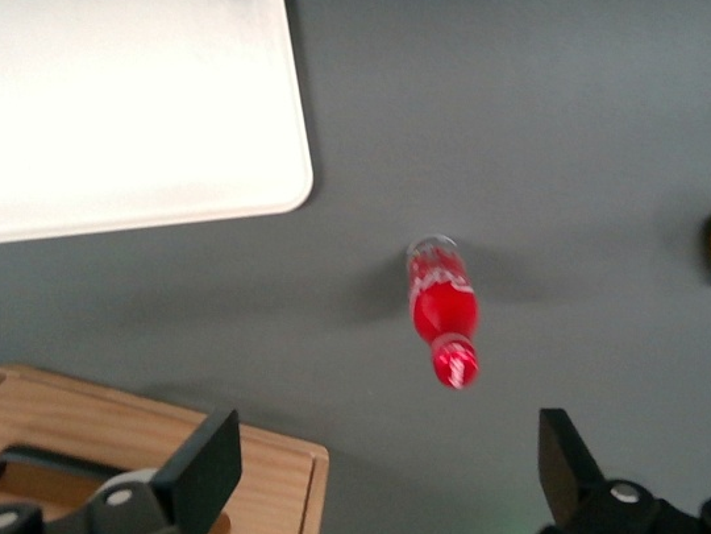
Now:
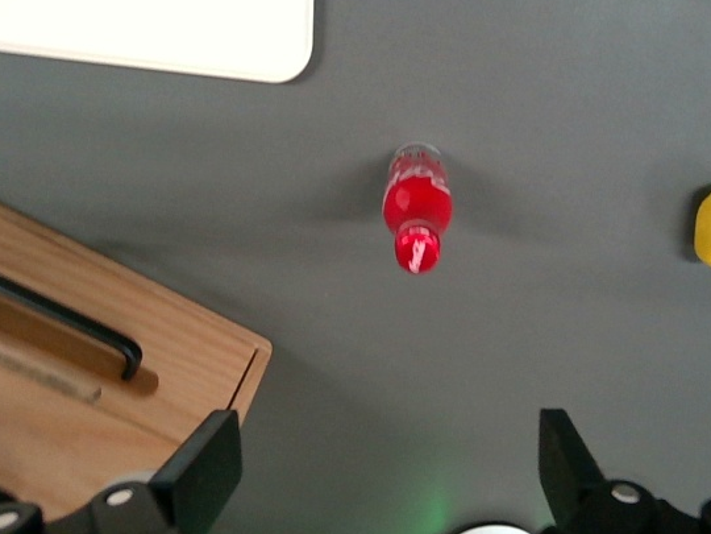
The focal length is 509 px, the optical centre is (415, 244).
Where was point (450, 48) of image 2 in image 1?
[441, 144]
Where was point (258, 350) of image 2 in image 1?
[316, 459]
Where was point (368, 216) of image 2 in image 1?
[395, 313]
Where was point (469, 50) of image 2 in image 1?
[459, 142]
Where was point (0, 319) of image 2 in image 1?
[74, 497]
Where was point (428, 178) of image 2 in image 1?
[449, 282]
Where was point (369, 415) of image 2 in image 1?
[435, 497]
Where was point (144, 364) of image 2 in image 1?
hidden
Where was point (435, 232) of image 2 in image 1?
[468, 344]
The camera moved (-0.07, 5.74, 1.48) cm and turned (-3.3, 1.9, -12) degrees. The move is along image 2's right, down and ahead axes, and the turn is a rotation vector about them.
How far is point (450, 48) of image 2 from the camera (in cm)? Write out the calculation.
Same point in image 1: (441, 144)
Lens distortion: small
Corrected for the turn = (441, 144) rotated by (3.3, -1.9, 12) degrees = (448, 120)
Disparity in y = 120 - 48 = 72 px
Pixels from centre = 120 - 244 = -124 px
Depth = (focal length * move down - pixels from centre * move ahead) / disparity = (509 * 5.74 - (-124) * 1.48) / 72 = (2921.66 - (-183.52)) / 72 = 3105.18 / 72 = 43.1 cm
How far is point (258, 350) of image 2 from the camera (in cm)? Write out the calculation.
Same point in image 1: (316, 459)
Lens distortion: small
Corrected for the turn = (316, 459) rotated by (3.3, -1.9, 12) degrees = (262, 401)
Disparity in y = 401 - 350 = 51 px
Pixels from centre = 401 - 244 = 157 px
Depth = (focal length * move down - pixels from centre * move ahead) / disparity = (509 * 5.74 - 157 * 1.48) / 51 = (2921.66 - 232.36) / 51 = 2689.3 / 51 = 52.7 cm
